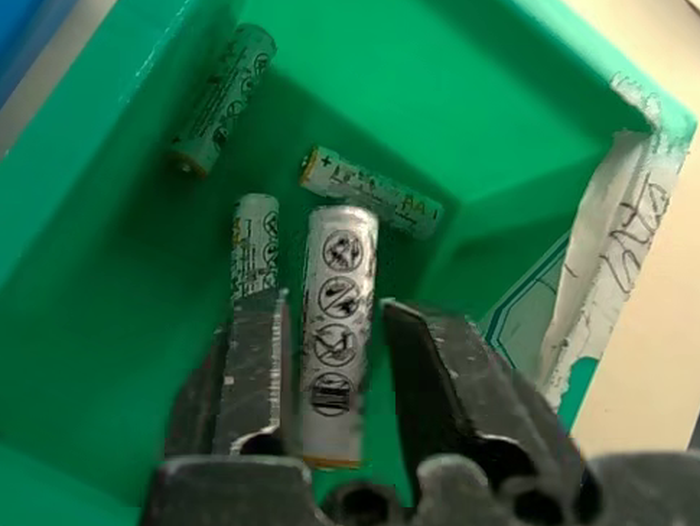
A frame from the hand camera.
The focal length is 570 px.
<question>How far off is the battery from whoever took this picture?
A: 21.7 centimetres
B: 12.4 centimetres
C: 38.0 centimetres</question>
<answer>B</answer>
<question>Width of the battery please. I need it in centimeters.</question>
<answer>1.5 centimetres.</answer>
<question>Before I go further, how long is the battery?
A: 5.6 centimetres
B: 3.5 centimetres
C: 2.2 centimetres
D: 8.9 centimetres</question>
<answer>A</answer>
